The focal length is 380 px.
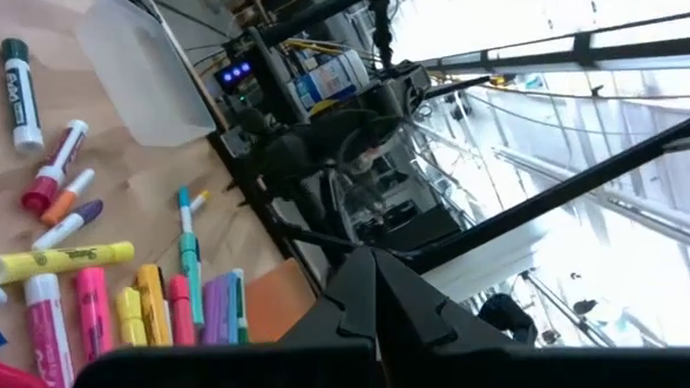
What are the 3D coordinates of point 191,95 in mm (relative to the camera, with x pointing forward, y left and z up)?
(574, 232, 149)

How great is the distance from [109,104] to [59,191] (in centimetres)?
19.3

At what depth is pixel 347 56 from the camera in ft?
3.781

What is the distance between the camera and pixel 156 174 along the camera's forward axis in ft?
1.656

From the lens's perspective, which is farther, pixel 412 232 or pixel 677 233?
pixel 412 232

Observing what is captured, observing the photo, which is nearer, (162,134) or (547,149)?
(162,134)

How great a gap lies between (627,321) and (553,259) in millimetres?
957

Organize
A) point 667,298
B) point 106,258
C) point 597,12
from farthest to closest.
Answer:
point 667,298 → point 597,12 → point 106,258

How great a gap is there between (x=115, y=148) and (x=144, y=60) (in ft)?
0.390

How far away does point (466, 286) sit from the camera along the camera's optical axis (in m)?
4.296

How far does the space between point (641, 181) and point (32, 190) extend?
4515mm

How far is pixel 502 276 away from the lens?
418.1 cm

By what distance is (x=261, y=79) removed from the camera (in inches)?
46.04

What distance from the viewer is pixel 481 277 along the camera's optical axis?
423.1 centimetres

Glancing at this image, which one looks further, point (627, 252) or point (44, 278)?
point (627, 252)

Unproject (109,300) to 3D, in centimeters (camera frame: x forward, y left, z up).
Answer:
(31.2, 19.7, -8.9)

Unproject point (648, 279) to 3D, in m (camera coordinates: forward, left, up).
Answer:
(3.802, -3.062, -0.867)

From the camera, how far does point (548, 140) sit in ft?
13.738

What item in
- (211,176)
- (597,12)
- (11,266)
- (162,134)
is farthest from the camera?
(597,12)

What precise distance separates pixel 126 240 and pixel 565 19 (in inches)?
161.00

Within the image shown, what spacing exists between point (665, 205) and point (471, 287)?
6.464 ft

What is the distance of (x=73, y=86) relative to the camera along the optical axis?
0.426 metres

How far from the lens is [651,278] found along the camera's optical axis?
3.765 m
